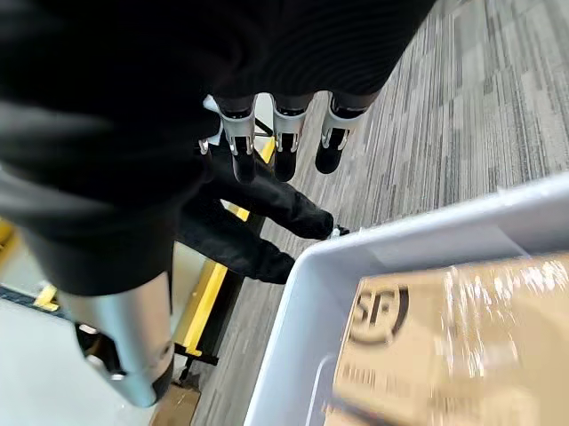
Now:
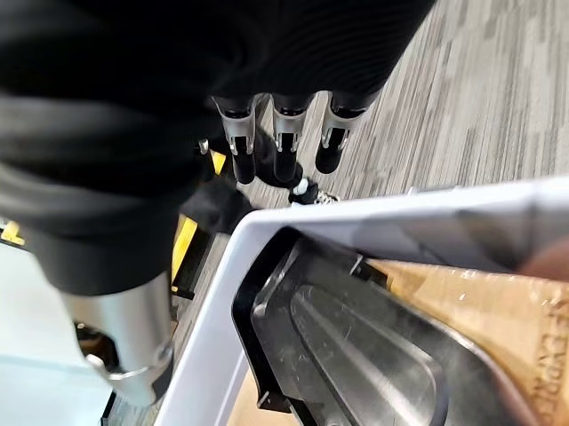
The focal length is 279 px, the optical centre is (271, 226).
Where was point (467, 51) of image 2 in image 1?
[470, 105]
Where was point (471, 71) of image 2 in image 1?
[478, 121]
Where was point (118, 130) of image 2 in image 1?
on the gripper
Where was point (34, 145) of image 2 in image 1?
on the gripper
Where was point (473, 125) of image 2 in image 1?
[492, 164]
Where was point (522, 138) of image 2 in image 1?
[544, 170]
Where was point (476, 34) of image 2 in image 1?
[475, 91]
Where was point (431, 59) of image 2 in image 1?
[437, 116]
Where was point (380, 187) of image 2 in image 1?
hidden
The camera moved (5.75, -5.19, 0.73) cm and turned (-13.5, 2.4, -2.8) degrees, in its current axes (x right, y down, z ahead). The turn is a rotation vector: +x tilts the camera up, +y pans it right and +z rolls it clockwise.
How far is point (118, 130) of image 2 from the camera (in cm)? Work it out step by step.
In image 1: it moves with the camera, so can't triangulate
Depth by eye ≈ 4.6 cm
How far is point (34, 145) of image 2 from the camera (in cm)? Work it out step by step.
In image 1: it moves with the camera, so can't triangulate
Depth by eye ≈ 4.5 cm
